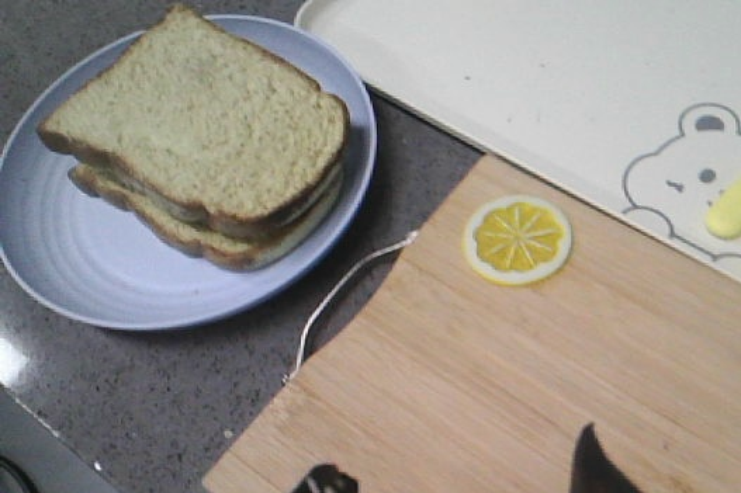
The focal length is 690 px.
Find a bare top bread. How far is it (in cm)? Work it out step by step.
Position in the image: (222, 129)
Endpoints: (104, 70), (316, 185)
Size in the image = sqrt((316 - 104)^2 + (185 - 70)^2) = 241 px
Physical size ≈ 13.9 cm
Depth = focal length * physical size / size in the image = 690 * 13.9 / 241 = 39.8 cm
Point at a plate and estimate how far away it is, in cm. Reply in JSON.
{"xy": [79, 253], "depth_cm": 41.4}
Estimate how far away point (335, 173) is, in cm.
38.4
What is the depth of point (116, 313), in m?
0.38
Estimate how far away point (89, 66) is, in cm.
44.2
